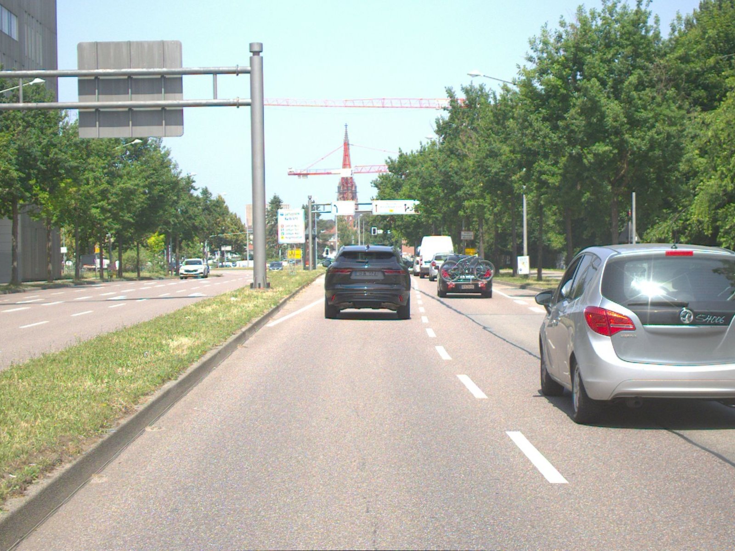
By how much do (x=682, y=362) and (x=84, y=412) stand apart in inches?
187

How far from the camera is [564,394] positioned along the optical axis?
15.9 meters

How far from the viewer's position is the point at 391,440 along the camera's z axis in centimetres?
1247

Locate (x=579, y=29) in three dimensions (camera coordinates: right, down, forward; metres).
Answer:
(6.94, -8.02, 51.62)

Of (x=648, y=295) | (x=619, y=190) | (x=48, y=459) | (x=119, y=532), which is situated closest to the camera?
(x=119, y=532)

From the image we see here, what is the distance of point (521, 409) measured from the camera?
15.1 m

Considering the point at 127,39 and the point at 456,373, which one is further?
the point at 127,39

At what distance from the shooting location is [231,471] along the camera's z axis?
1084cm

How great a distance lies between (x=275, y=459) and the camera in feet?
37.1

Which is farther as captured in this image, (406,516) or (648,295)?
(648,295)

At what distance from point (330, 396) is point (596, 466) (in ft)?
18.2

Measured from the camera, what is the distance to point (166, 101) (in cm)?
4917

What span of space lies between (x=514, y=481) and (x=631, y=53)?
4215cm

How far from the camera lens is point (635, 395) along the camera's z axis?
12.7 meters

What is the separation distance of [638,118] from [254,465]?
39787 mm

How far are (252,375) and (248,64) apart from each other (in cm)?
3139

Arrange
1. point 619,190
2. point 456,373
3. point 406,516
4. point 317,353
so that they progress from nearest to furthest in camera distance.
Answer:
point 406,516, point 456,373, point 317,353, point 619,190

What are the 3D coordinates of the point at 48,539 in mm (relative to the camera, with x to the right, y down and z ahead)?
(-1672, 1370, 8227)

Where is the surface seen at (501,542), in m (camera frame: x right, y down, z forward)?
(0.69, 1.37, 8.12)

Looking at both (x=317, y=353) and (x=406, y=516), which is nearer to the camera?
(x=406, y=516)

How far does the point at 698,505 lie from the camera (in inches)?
372

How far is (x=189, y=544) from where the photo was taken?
8.18m

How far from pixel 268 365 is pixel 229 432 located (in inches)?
288
